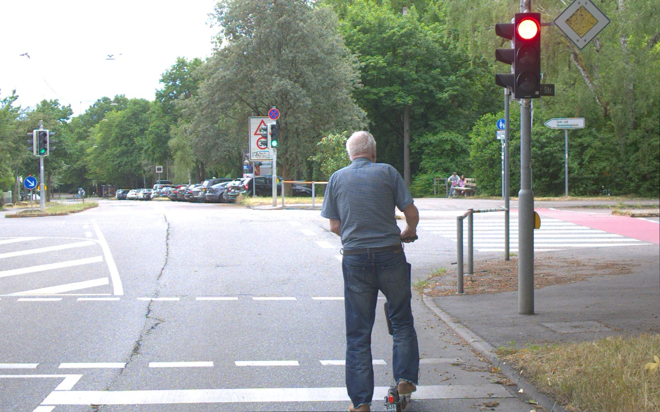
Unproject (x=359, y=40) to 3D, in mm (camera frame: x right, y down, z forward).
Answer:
(1697, -8511, 62483)

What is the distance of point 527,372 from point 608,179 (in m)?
36.8

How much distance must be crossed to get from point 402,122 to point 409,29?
5.60 meters

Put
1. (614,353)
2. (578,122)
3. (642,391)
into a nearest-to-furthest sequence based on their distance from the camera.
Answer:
1. (642,391)
2. (614,353)
3. (578,122)

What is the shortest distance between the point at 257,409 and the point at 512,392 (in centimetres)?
189

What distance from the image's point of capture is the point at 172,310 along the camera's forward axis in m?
13.2

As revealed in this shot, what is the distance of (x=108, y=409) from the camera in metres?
7.85

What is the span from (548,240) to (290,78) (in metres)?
27.7

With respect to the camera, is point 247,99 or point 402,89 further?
point 402,89

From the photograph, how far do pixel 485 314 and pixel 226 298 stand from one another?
335 cm

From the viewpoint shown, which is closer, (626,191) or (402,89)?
(626,191)

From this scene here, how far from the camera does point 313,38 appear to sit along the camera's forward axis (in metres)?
51.7

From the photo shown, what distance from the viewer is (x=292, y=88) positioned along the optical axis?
1977 inches

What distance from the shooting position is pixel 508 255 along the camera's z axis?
71.2 ft

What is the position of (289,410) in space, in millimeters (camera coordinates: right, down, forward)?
(-255, 1370, 7788)

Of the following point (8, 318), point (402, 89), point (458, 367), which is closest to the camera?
point (458, 367)

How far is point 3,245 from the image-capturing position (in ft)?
73.9

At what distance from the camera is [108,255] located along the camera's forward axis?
20555mm

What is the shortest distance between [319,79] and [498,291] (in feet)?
121

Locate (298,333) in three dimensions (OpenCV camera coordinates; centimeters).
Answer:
(-29, 129, 1157)

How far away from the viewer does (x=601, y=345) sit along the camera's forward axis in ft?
33.3

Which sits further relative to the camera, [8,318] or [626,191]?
[626,191]

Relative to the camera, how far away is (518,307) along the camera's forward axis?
44.0 feet
